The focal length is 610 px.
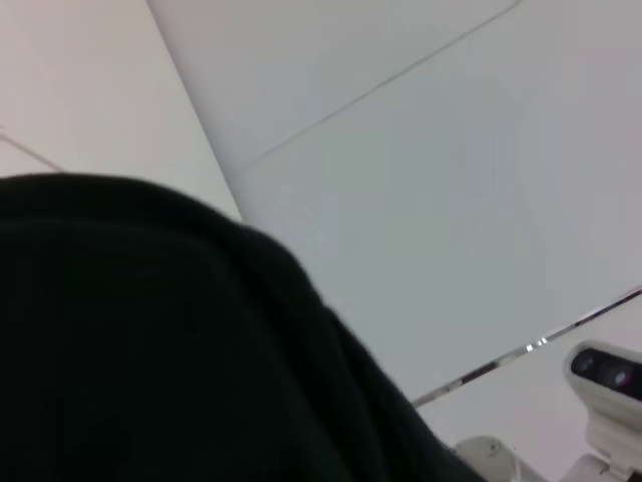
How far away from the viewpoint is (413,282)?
733 mm

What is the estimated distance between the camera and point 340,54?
83.3 cm

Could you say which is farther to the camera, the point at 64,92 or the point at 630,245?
the point at 630,245

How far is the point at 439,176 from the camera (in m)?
0.75

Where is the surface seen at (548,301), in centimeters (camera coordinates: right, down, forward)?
(26.1, 6.3, 68.5)

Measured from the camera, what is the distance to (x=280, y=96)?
33.34 inches

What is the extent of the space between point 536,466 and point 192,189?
1.545ft

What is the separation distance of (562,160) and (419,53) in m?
0.23

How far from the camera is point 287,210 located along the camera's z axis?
805 millimetres

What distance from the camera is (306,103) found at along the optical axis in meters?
0.83

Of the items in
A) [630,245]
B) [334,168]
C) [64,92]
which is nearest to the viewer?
[64,92]

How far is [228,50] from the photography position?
2.922 feet

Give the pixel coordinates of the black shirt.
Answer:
(151, 342)

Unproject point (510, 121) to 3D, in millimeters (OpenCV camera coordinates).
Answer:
(237, -150, 744)

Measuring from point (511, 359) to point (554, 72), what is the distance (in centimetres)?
34.7

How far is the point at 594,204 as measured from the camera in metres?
0.69

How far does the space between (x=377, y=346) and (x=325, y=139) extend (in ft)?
0.93

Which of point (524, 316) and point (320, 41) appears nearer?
point (524, 316)
